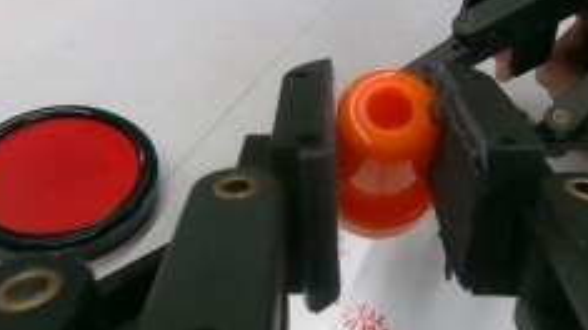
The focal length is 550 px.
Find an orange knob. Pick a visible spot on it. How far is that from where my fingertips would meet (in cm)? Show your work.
Where the fingertips would meet: at (369, 136), depth ≈ 10.8 cm
Orange knob: at (386, 128), depth ≈ 10.2 cm
Ahead = object depth - fingertip depth = 10.2 - 10.8 = -0.6 cm
Right of the fingertips ≈ 0.3 cm
Down from the fingertips ≈ -0.1 cm
Distance = √(ahead² + right² + down²) = √((-0.6)² + 0.3² + (-0.1)²) = 0.7 cm
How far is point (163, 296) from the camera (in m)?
0.056
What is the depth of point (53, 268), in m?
0.061
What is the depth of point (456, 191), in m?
0.089
